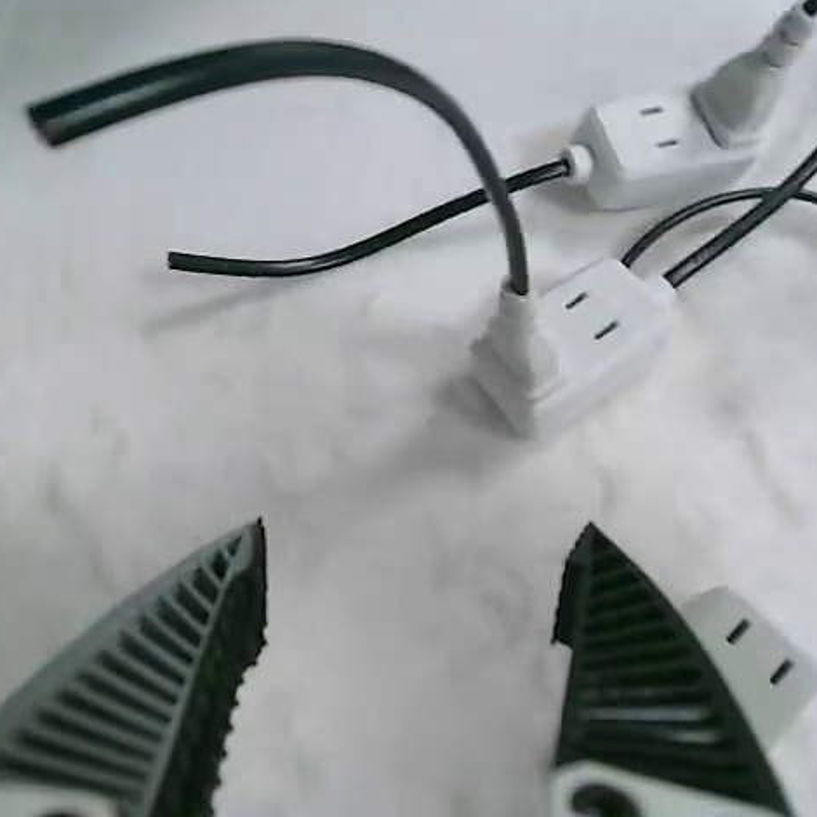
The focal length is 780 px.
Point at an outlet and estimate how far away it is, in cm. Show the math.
Position in the image: (642, 148)
Endpoints: (652, 95), (670, 203)
Apparent size = sqrt((670 - 652)^2 + (203 - 95)^2) = 109 px
Actual size ≈ 3.2 cm
Distance from the camera = focal length * actual size / apparent size = 780 * 3.2 / 109 = 22.9 cm
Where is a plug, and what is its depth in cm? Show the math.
Position in the image: (560, 348)
Endpoints: (487, 393), (643, 280)
Apparent size = sqrt((643 - 487)^2 + (393 - 280)^2) = 193 px
Actual size ≈ 5.0 cm
Distance from the camera = focal length * actual size / apparent size = 780 * 5.0 / 193 = 20.2 cm
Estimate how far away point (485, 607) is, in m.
0.203
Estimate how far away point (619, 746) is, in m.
0.084
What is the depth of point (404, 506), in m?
0.215
